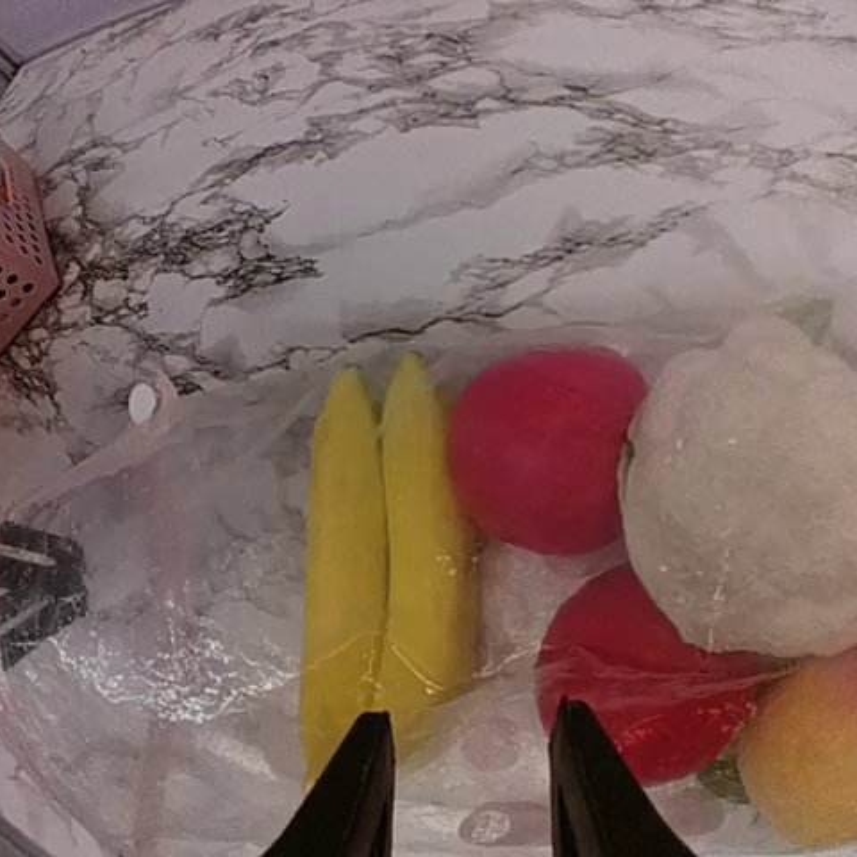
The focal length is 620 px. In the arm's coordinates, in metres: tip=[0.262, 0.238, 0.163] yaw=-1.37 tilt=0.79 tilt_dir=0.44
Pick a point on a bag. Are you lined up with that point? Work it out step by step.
Bag: pixel (754, 647)
Where the gripper would land if it went straight down: (553, 656)
Offset right in the image ≈ 0.069 m
Offset up in the image ≈ 0.003 m
Image right, in the arm's axes = (cos(yaw), sin(yaw)) = (cos(-1.37), sin(-1.37)) = (0.199, -0.980)
Image up, in the arm's axes = (-sin(yaw), cos(yaw)) = (0.980, 0.199)
Move = offset right × image right + offset up × image up = 0.069 × (0.199, -0.980) + 0.003 × (0.980, 0.199) = (0.017, -0.067) m
Goal = tip + move = (0.262, 0.238) + (0.017, -0.067) = (0.279, 0.171) m
Length of the move = √(0.017² + (-0.067)²) = 0.069 m
Lined up (within 0.02 m)? 0.069 ≥ 0.02, so no
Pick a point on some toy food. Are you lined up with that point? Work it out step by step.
Toy food: pixel (540, 420)
Where the gripper would land if it went straight down: (553, 656)
Offset right in the image ≈ 0.005 m, after correcting for the viewing angle (in raw pixels, the point is left of the landing spot)
Offset up in the image ≈ 0.080 m
Image right, in the arm's axes = (cos(yaw), sin(yaw)) = (cos(-1.37), sin(-1.37)) = (0.199, -0.980)
Image up, in the arm's axes = (-sin(yaw), cos(yaw)) = (0.980, 0.199)
Move = offset right × image right + offset up × image up = 0.005 × (0.199, -0.980) + 0.080 × (0.980, 0.199) = (0.079, 0.011) m
Goal = tip + move = (0.262, 0.238) + (0.079, 0.011) = (0.341, 0.249) m
Length of the move = √(0.079² + 0.011²) = 0.080 m
Lined up (within 0.02 m)? 0.080 ≥ 0.02, so no
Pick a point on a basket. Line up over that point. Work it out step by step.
Basket: pixel (4, 277)
Where the gripper would land if it went straight down: (553, 656)
Offset right in the image ≈ -0.342 m
Offset up in the image ≈ 0.215 m
Image right, in the arm's axes = (cos(yaw), sin(yaw)) = (cos(-1.37), sin(-1.37)) = (0.199, -0.980)
Image up, in the arm's axes = (-sin(yaw), cos(yaw)) = (0.980, 0.199)
Move = offset right × image right + offset up × image up = -0.342 × (0.199, -0.980) + 0.215 × (0.980, 0.199) = (0.143, 0.378) m
Goal = tip + move = (0.262, 0.238) + (0.143, 0.378) = (0.405, 0.616) m
Length of the move = √(0.143² + 0.378²) = 0.404 m
Already lined up (within 0.02 m)? 0.404 ≥ 0.02, so no
